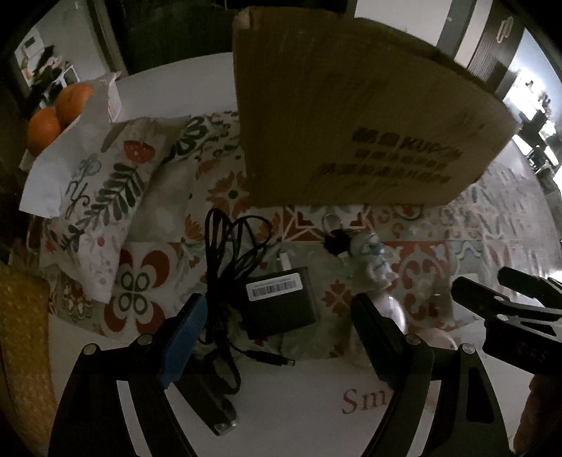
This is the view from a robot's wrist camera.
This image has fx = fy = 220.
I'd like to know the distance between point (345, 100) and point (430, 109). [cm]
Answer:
5.4 cm
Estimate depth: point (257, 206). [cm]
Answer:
19.5 cm
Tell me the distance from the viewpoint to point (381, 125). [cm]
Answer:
10.4 cm
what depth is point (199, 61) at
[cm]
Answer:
34.6 cm
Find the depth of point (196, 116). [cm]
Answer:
25.4 cm
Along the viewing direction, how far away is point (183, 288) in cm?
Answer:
16.8 cm
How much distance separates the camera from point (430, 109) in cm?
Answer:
8.5 cm
